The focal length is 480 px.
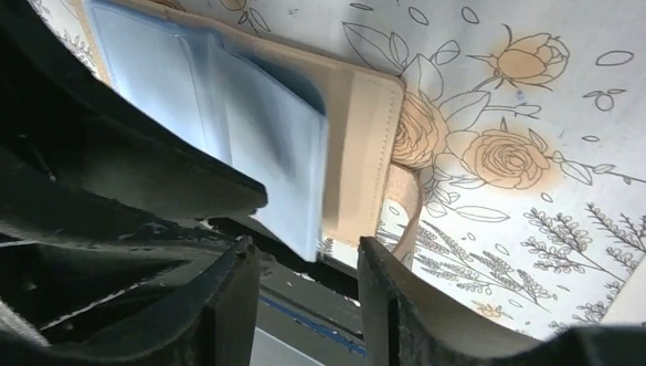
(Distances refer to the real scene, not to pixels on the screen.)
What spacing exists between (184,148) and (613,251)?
6.25 inches

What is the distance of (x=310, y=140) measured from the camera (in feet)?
0.645

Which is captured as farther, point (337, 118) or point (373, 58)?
point (337, 118)

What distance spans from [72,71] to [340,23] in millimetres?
88

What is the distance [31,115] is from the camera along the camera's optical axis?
5.76 inches

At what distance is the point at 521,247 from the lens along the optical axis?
0.193 metres

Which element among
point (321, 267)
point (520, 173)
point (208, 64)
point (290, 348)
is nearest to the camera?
point (520, 173)

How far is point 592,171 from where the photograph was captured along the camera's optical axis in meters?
0.155

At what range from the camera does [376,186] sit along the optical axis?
0.668 ft

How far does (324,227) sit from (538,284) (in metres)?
0.101

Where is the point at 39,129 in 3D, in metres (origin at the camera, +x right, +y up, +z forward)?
(-0.092, 0.017, 0.151)

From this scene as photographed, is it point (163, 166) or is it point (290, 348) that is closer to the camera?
point (163, 166)

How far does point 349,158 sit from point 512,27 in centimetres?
8.3

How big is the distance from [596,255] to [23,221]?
18.5 centimetres

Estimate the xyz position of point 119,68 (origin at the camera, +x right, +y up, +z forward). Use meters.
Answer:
(-0.097, 0.055, 0.225)

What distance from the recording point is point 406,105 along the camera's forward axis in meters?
0.172

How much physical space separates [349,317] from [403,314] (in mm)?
233

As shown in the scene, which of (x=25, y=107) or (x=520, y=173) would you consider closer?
(x=25, y=107)

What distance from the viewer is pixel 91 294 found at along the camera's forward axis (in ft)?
0.516

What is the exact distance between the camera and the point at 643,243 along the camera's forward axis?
0.164m

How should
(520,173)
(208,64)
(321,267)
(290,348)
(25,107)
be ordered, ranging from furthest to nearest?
(290,348) > (321,267) > (208,64) > (520,173) > (25,107)

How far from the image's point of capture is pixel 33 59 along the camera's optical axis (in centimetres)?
13.4

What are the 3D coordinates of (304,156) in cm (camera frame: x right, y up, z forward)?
(-0.8, 1.1, 20.5)
